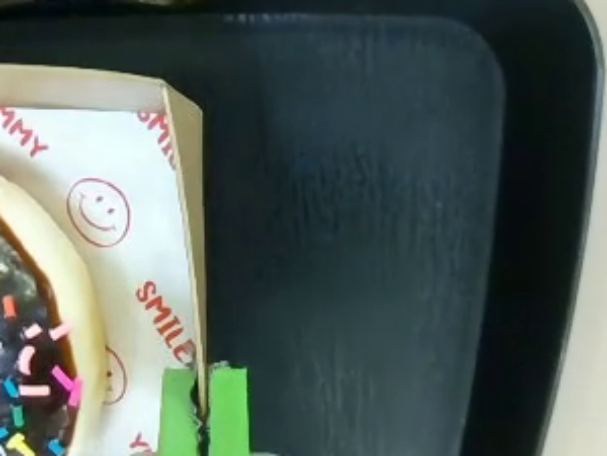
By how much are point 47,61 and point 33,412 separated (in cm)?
10.1

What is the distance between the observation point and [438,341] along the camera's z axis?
227 millimetres

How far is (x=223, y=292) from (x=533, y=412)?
0.331ft

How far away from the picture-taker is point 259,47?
19.5cm

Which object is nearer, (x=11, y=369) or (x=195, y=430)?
(x=195, y=430)

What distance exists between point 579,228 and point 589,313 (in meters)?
0.052

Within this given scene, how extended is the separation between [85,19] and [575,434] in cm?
21.1

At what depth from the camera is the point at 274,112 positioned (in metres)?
0.201

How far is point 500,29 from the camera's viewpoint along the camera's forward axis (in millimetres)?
191

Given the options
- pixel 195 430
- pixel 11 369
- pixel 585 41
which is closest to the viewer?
pixel 195 430

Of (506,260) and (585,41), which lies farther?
(506,260)

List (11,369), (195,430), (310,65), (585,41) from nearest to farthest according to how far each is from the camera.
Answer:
(195,430), (11,369), (585,41), (310,65)

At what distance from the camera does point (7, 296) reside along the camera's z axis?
142mm

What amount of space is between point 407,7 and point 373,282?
0.264 feet

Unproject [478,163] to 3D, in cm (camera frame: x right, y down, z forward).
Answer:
(5.1, -1.8, 20.8)

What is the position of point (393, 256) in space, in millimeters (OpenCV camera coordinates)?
(27, 8, 216)

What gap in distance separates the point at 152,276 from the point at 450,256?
9.8 centimetres

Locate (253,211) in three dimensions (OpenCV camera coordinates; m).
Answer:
(-0.014, -0.005, 0.211)

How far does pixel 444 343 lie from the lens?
0.745 ft

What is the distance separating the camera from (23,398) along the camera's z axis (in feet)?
0.480

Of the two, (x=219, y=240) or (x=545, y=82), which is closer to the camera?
(x=545, y=82)

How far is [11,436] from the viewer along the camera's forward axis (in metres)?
0.149

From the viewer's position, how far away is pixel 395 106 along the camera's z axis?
202 mm
